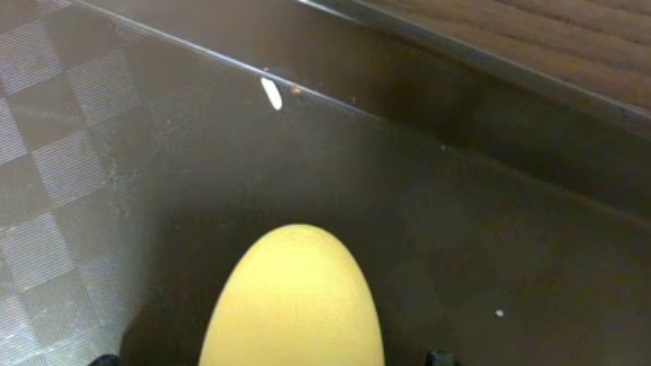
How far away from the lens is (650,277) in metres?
0.11

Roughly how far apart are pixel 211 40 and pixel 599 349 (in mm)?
102

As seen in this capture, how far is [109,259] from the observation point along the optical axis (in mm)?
97

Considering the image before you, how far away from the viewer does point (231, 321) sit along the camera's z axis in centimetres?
8.7

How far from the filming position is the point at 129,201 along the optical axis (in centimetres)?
9.9

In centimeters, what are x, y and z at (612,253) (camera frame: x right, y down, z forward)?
(5.9, 1.5, 11.2)

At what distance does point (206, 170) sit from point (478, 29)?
0.214ft

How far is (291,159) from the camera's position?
0.344 ft

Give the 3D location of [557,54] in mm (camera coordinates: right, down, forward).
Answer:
(49, -27, 117)

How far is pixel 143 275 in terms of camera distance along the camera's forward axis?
98mm

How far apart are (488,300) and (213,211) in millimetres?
59

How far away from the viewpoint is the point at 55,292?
0.10 metres

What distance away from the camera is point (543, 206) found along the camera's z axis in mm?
111

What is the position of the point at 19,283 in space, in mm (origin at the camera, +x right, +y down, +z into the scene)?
(-61, 20, 94)

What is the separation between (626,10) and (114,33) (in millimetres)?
110

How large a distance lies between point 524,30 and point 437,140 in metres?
0.03

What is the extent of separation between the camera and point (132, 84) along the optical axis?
0.10m
